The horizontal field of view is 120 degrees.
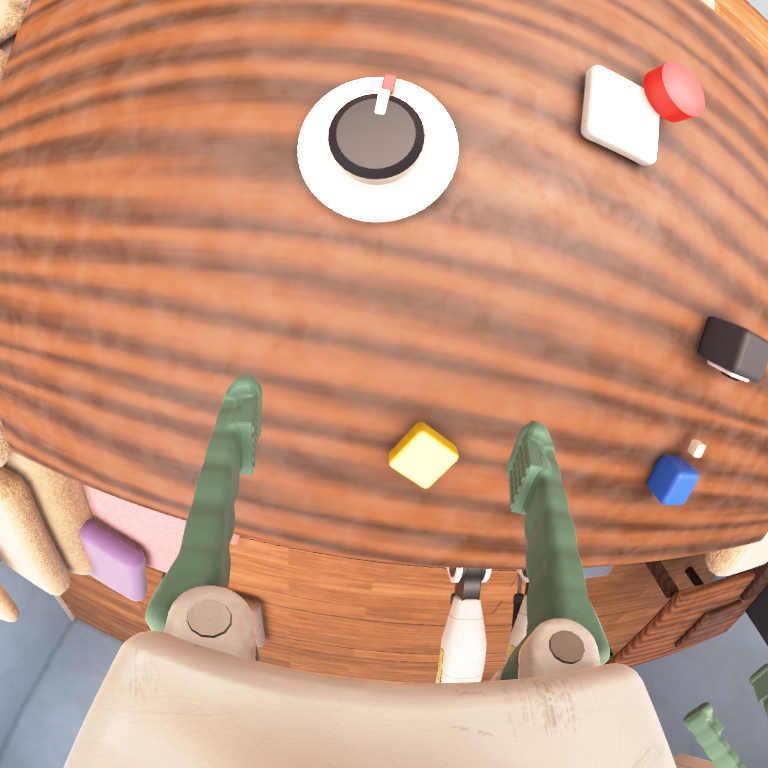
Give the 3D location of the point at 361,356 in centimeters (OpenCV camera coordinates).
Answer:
(-2.0, -2.5, 32.5)

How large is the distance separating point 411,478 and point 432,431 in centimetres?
5.0

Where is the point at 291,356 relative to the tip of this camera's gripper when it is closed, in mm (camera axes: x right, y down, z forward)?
(-88, -47, 151)

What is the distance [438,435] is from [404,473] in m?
0.05

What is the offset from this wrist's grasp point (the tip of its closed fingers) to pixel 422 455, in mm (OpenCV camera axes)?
(33, 45, 158)

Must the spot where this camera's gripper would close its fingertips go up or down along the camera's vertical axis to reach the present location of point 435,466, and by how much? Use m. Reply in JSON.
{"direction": "down", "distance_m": 0.057}

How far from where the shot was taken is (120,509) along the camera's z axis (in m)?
1.24

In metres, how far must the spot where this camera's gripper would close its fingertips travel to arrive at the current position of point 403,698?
0.14

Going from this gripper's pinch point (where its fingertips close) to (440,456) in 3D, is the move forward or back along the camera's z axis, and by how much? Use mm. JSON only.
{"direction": "forward", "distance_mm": 159}

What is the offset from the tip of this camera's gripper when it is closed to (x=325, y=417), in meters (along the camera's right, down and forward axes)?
(-0.059, 0.011, 0.173)

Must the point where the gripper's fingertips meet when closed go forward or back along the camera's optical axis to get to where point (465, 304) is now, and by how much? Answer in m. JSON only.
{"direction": "forward", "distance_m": 0.131}

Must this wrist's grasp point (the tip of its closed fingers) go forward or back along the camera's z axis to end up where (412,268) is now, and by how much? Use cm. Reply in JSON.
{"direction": "forward", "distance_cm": 12.0}

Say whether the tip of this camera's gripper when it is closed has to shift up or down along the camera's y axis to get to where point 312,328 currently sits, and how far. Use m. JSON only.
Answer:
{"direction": "up", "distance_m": 0.071}

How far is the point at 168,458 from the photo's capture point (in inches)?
14.73

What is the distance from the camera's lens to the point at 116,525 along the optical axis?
1.28 metres

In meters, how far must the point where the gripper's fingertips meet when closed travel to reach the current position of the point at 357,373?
0.16

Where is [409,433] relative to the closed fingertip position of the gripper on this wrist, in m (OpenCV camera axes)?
(0.021, 0.025, 0.169)

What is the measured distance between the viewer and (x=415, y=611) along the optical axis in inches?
64.74

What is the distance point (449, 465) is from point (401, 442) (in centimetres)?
5.1

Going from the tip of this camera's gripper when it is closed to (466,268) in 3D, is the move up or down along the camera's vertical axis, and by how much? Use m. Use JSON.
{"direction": "up", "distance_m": 0.120}
